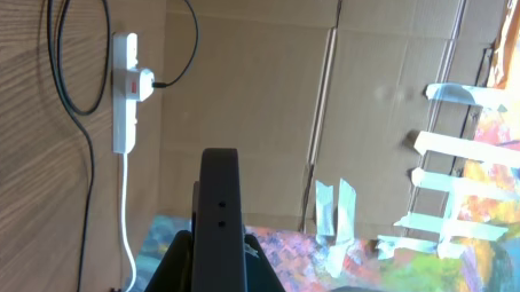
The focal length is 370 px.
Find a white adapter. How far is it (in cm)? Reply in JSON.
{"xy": [133, 81], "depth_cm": 59.4}
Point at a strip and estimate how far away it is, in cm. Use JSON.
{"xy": [479, 151], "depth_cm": 100.6}
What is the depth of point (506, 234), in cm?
107.0
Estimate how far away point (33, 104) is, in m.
0.377
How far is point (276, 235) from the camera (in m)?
1.122
